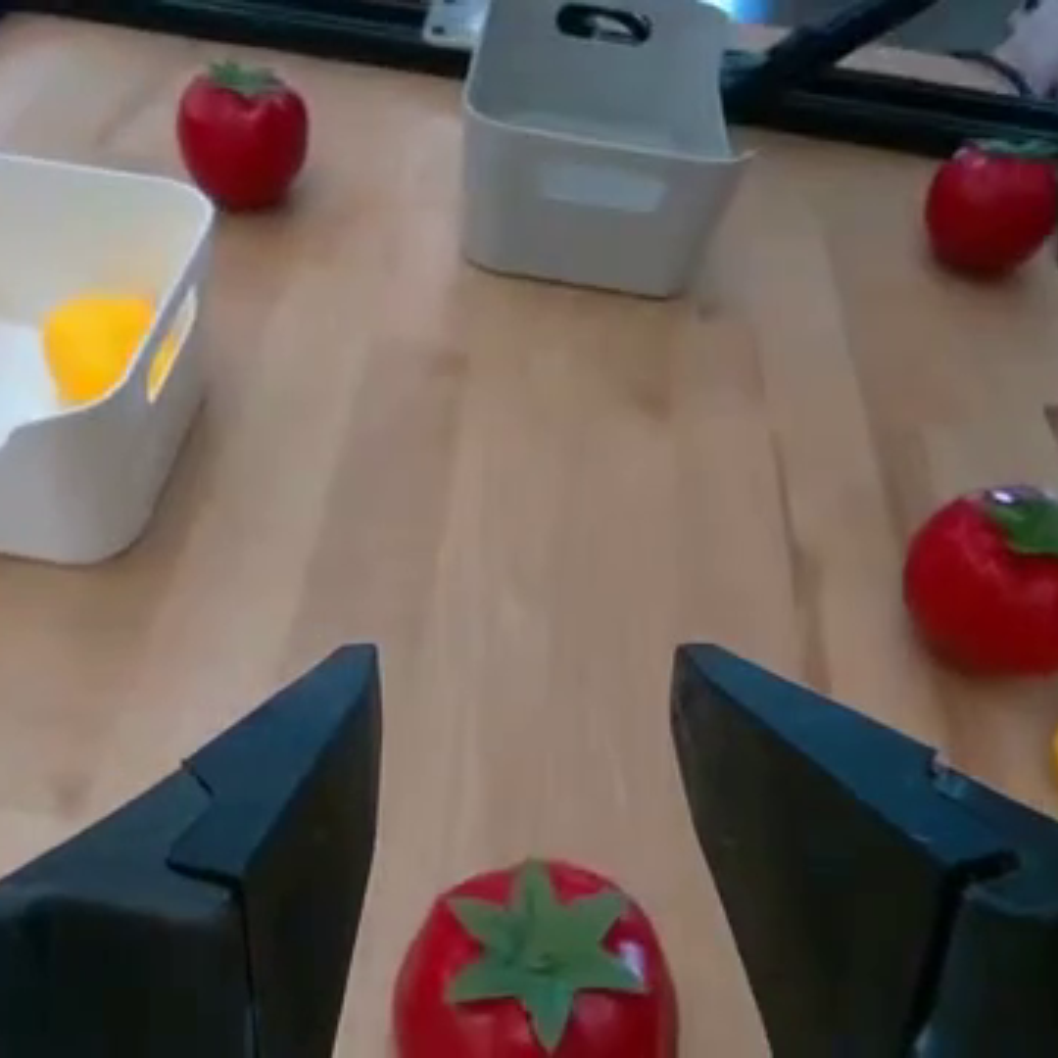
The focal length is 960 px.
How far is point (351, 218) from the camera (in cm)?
50.9
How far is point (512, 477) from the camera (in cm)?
39.8
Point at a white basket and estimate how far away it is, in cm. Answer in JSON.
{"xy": [30, 483], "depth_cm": 30.7}
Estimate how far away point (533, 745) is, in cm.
31.9
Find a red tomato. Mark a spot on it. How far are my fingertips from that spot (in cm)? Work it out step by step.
Where the fingertips would meet: at (528, 705), depth ≈ 11.0 cm
Red tomato: at (533, 974), depth ≈ 21.0 cm
Ahead = object depth - fingertip depth = 21.0 - 11.0 = 10.0 cm
Right of the fingertips ≈ 1.0 cm
Down from the fingertips ≈ 7.7 cm
Distance = √(ahead² + right² + down²) = √(10.0² + 1.0² + 7.7²) = 12.7 cm
